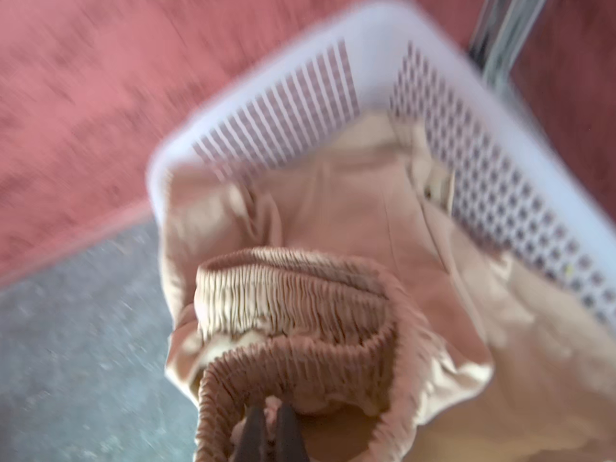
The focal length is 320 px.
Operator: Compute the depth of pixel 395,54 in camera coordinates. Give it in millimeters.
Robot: Approx. 311 millimeters
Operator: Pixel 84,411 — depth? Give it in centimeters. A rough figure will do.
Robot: Approx. 36 centimeters
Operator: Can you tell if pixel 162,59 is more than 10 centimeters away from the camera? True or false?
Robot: True
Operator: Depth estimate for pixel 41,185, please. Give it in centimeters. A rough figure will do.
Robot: Approx. 32 centimeters
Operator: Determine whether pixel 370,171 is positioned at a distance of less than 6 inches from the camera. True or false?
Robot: False
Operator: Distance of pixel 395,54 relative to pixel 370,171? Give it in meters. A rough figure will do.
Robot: Approx. 0.10 meters
